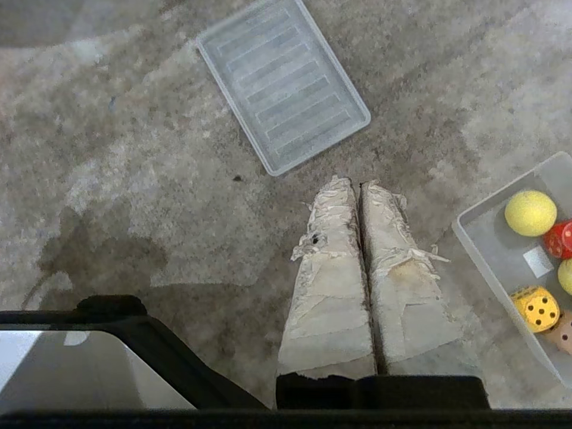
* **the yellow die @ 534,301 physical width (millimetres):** 50
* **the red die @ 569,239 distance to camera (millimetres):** 513
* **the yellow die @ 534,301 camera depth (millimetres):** 507
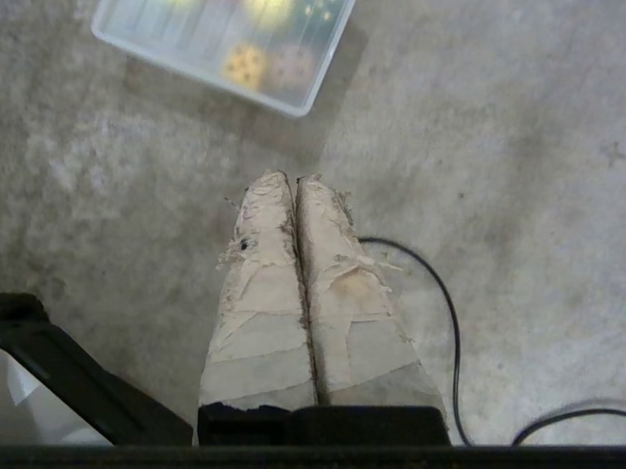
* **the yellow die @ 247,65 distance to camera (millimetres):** 520
